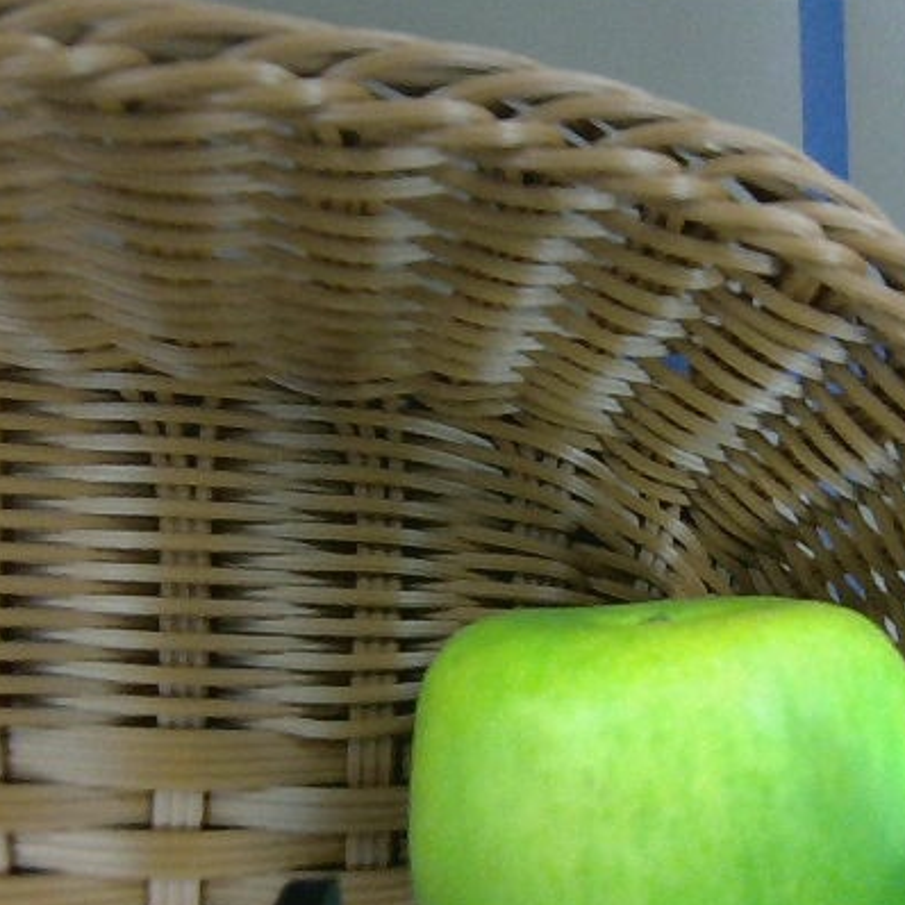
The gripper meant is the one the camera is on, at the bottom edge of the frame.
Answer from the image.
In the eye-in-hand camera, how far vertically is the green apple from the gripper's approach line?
up: 1.6 cm
